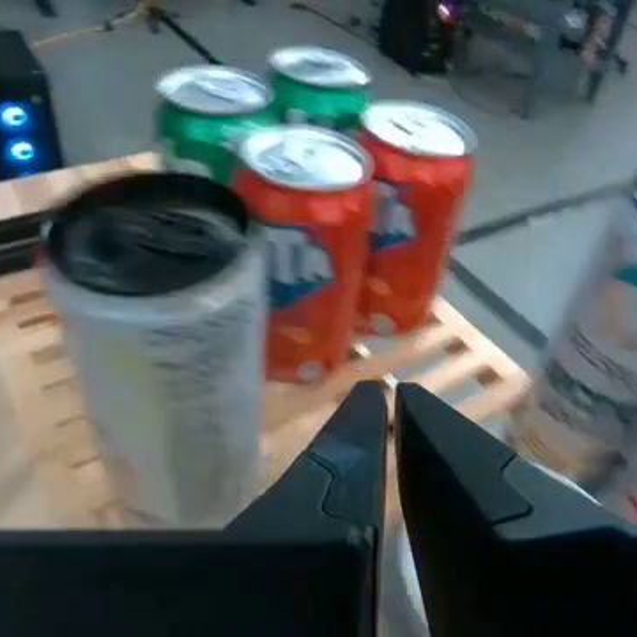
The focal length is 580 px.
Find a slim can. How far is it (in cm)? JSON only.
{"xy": [418, 142], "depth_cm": 27.2}
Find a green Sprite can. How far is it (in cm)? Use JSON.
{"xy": [214, 98], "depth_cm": 28.1}
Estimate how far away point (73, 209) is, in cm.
15.0
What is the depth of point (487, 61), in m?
3.586
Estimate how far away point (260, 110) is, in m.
0.286
